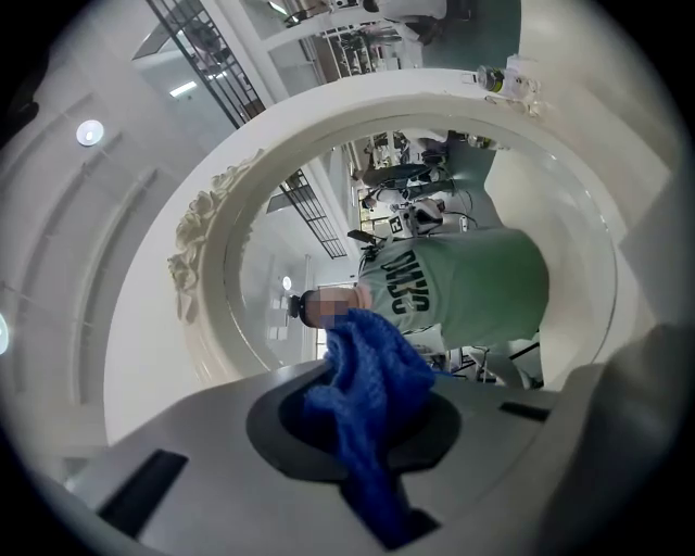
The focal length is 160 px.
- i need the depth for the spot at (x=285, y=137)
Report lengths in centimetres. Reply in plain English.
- From where the picture was taken, the spot at (x=285, y=137) is about 23.9 centimetres away.
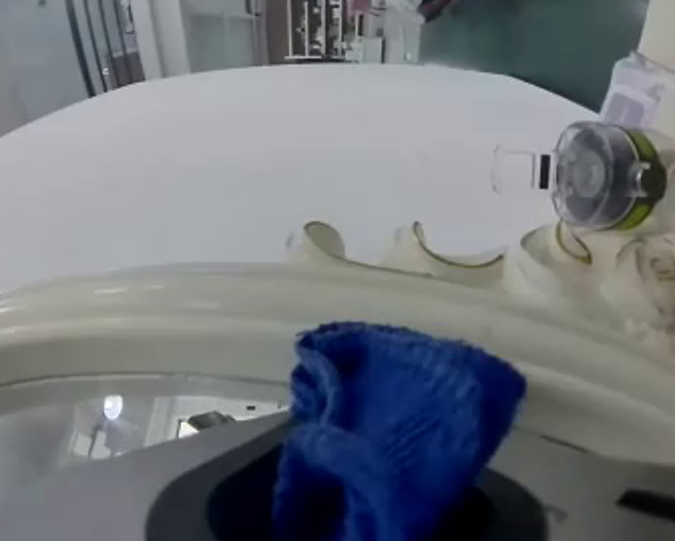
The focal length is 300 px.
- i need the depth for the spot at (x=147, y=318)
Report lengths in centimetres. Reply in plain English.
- From where the picture was taken, the spot at (x=147, y=318) is about 12.1 centimetres away.
